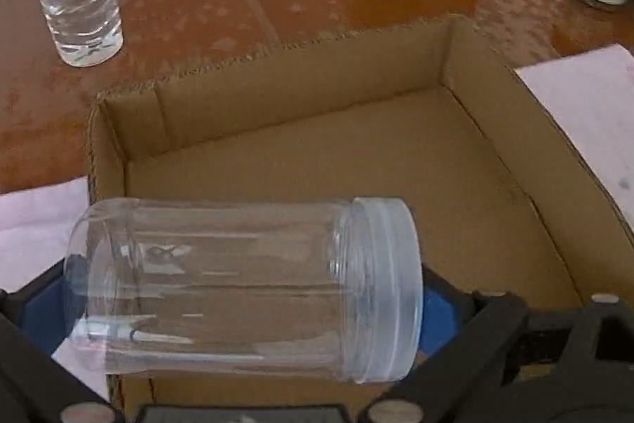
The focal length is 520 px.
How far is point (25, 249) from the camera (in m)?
0.314
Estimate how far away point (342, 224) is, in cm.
12.8
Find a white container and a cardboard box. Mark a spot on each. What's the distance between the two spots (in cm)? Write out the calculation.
White container: at (311, 289), depth ≈ 12.0 cm
Cardboard box: at (421, 112), depth ≈ 35.3 cm
Difference across the image ≈ 12.3 cm
Depth difference = 35.3 - 12.0 = 23.3 cm
Total distance = sqrt(difference across the image^2 + depth difference^2) = sqrt(12.3^2 + 23.3^2) = 26.3 cm
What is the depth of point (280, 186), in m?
0.325
